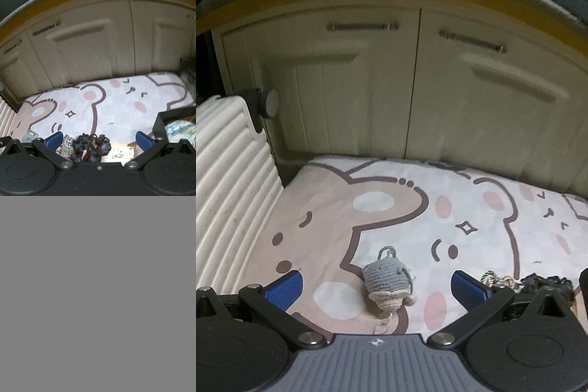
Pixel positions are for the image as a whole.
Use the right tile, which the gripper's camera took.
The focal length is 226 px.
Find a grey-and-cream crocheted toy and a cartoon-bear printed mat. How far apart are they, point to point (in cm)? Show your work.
Grey-and-cream crocheted toy: pixel (389, 281), depth ≈ 23.2 cm
Cartoon-bear printed mat: pixel (392, 211), depth ≈ 35.1 cm
Difference across the image ≈ 7.9 cm
Depth difference = 35.1 − 23.2 = 11.9 cm
Distance = √(difference across the image² + depth difference²) = √(7.9² + 11.9²) = 14.3 cm
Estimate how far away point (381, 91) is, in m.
0.332
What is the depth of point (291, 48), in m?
0.269
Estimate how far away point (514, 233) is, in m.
0.329
